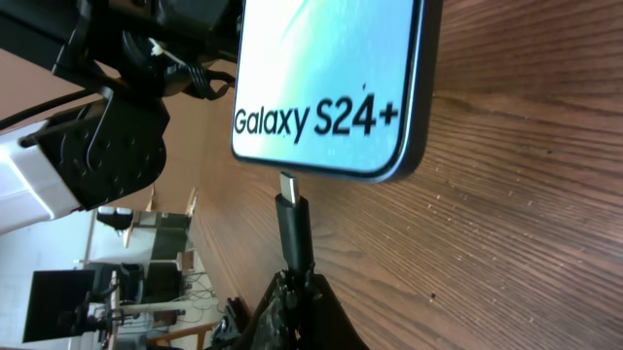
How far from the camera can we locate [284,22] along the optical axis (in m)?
0.092

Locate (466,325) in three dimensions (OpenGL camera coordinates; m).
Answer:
(0.112, -0.107, -0.222)

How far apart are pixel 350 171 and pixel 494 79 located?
216 mm

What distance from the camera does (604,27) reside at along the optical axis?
7.21 inches

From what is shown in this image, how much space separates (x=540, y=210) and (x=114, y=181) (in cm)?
27.4

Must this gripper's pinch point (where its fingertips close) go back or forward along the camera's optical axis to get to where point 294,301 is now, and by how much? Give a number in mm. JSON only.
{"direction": "back", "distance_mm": 21}

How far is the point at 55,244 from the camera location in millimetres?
3941

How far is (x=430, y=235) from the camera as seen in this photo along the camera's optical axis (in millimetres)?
256

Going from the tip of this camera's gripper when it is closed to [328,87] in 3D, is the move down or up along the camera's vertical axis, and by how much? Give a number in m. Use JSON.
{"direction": "up", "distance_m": 0.056}

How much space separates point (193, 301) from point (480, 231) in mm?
3867

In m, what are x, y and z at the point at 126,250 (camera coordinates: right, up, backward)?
(-2.609, -1.097, -4.479)

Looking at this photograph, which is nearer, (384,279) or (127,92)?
(127,92)

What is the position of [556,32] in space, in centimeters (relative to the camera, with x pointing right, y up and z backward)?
(16.0, 9.2, -20.2)

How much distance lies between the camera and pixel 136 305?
3184 millimetres

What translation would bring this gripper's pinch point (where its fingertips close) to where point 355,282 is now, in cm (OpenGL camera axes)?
(4.8, -7.6, -22.5)

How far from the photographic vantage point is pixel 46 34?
177mm

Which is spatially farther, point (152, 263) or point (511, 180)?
point (152, 263)

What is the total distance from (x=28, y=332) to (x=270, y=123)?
3.795 m

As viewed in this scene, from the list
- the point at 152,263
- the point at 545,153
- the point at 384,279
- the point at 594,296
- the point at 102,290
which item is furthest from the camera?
the point at 152,263

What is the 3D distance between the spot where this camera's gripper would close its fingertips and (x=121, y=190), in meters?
0.173

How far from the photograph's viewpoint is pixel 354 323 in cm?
31.2

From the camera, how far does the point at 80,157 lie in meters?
0.196

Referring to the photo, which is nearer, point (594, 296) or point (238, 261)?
point (594, 296)

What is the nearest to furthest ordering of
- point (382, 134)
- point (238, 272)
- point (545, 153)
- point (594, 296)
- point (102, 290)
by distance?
1. point (382, 134)
2. point (594, 296)
3. point (545, 153)
4. point (238, 272)
5. point (102, 290)

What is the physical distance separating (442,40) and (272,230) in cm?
34.3

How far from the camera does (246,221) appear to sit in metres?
0.574

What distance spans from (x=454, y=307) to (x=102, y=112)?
276 mm
